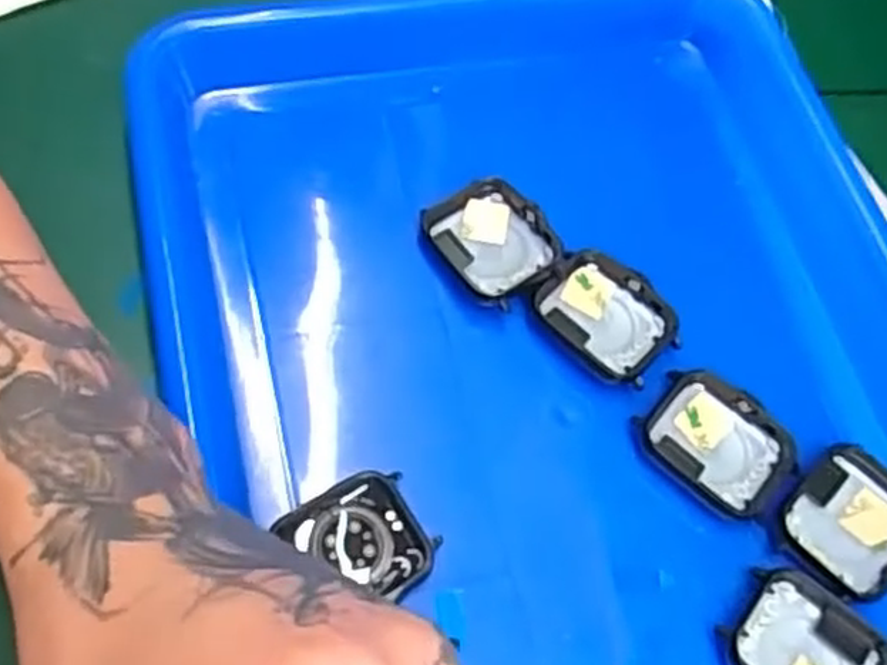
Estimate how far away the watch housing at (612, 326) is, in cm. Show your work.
Edge pixels: (556, 269), (655, 360)
Real size ~ 4.6 cm
Size in pixels = sqrt((655 - 556)**2 + (360 - 269)**2) = 134 px
Focal length ~ 960 px
Distance = focal length * real size / size in pixels = 960 * 4.6 / 134 = 33.0 cm
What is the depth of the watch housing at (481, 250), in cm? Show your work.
Edge pixels: (453, 194), (531, 293)
Real size ~ 4.4 cm
Size in pixels = sqrt((531 - 453)**2 + (293 - 194)**2) = 126 px
Distance = focal length * real size / size in pixels = 960 * 4.4 / 126 = 33.5 cm
